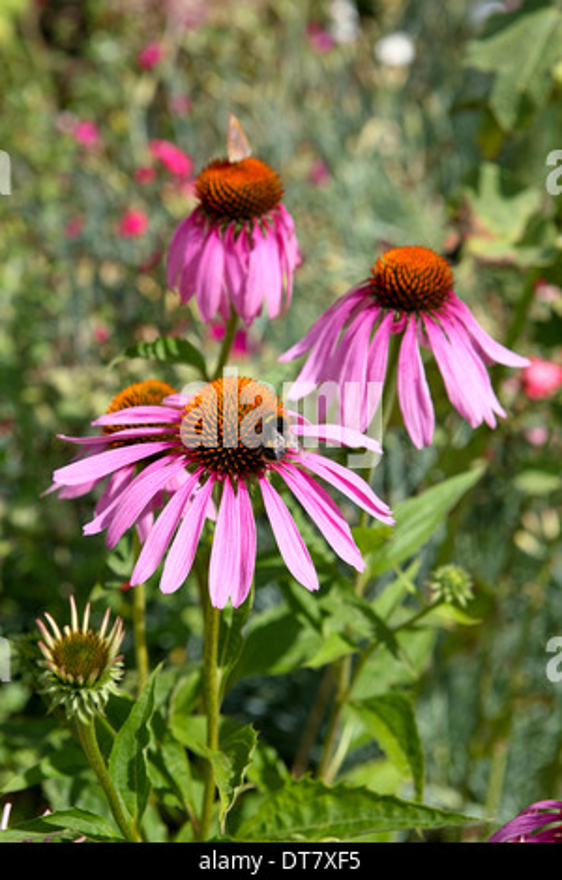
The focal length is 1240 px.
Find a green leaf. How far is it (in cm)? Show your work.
Location: (336, 815)
Opposite edges: (242, 822), (473, 819)
Apparent size = sqrt((473 - 242)**2 + (822 - 819)**2) = 231 px
Actual size ~ 7.4 cm
Depth = focal length * actual size / apparent size = 1240 * 7.4 / 231 = 39.7 cm
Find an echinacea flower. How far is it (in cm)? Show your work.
Location: (235, 469)
Opposite edges: (62, 469), (388, 510)
Apparent size = sqrt((388 - 62)**2 + (510 - 469)**2) = 329 px
Actual size ~ 10.2 cm
Depth = focal length * actual size / apparent size = 1240 * 10.2 / 329 = 38.4 cm
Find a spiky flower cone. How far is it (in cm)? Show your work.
Location: (79, 663)
Opposite edges: (73, 598), (79, 719)
Apparent size = sqrt((79 - 73)**2 + (719 - 598)**2) = 121 px
Actual size ~ 3.7 cm
Depth = focal length * actual size / apparent size = 1240 * 3.7 / 121 = 37.9 cm
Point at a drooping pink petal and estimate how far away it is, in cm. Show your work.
Location: (414, 390)
Opposite edges: (411, 317), (420, 448)
Apparent size = sqrt((420 - 411)**2 + (448 - 317)**2) = 131 px
Actual size ~ 4.5 cm
Depth = focal length * actual size / apparent size = 1240 * 4.5 / 131 = 42.6 cm
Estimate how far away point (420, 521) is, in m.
0.47
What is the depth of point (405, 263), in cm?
43.1
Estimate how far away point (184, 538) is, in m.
0.36
